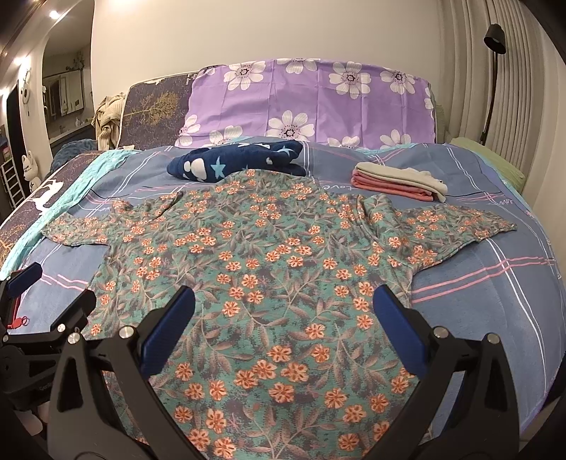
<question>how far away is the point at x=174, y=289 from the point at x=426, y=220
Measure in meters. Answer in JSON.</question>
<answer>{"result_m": 0.404}</answer>
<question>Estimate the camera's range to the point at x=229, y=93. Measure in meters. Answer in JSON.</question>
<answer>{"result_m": 1.011}</answer>
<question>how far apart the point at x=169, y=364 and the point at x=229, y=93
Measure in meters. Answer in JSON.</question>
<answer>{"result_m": 1.223}</answer>
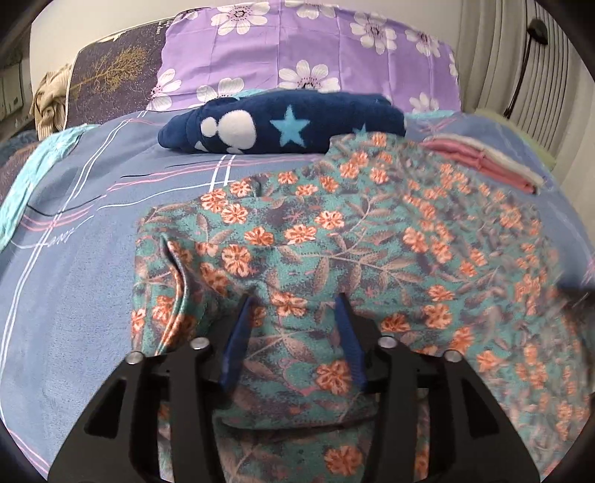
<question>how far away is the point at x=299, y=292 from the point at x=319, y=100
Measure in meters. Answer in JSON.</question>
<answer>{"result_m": 0.251}</answer>
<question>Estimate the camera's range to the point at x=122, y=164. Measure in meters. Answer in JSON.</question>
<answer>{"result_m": 0.296}</answer>
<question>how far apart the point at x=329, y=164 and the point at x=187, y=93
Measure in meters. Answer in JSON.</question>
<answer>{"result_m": 0.735}</answer>
